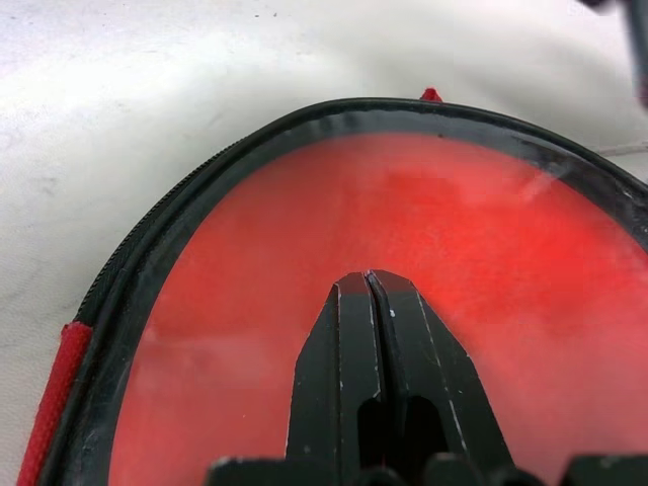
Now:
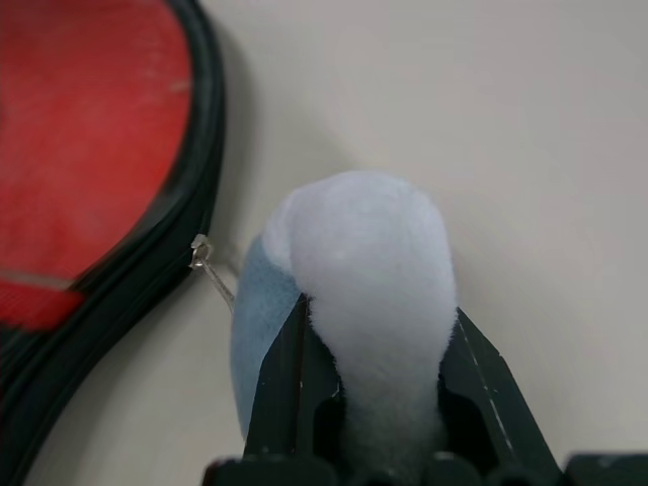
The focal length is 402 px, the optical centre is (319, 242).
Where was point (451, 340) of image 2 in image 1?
on the gripper
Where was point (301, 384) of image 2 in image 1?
on the gripper
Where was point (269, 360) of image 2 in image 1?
on the gripper
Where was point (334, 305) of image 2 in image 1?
moved
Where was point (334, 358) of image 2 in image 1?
on the gripper
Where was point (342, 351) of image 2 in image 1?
moved
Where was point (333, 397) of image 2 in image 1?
on the gripper
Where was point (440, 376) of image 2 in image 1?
on the gripper
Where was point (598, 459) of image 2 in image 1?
on the gripper
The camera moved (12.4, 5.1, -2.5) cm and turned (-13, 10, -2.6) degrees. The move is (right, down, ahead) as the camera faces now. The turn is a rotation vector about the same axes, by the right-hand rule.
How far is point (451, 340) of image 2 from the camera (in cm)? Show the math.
Match in image 1: it moves with the camera, so can't triangulate
Depth by eye ≈ 6.7 cm
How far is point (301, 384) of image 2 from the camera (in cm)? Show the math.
Match in image 1: it moves with the camera, so can't triangulate
Depth by eye ≈ 6.0 cm
